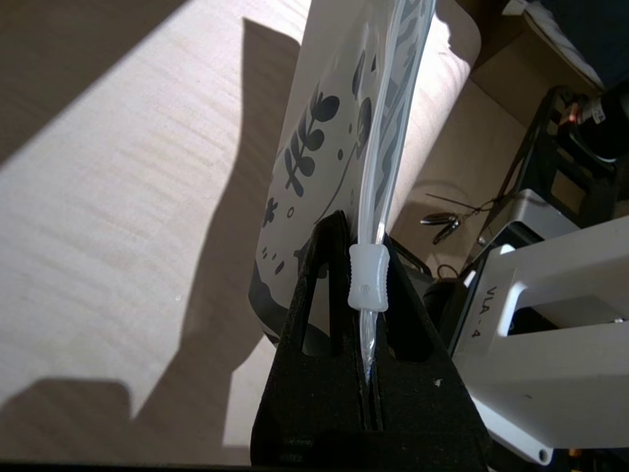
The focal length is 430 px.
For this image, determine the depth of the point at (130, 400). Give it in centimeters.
20.5 cm.
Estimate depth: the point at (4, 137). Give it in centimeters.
21.0 cm.
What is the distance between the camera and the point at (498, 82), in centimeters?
151.3 cm.
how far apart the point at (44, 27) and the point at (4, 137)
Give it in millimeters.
70 mm.
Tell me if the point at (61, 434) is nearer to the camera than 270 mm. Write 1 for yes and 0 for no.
1
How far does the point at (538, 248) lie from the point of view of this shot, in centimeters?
42.0 cm.
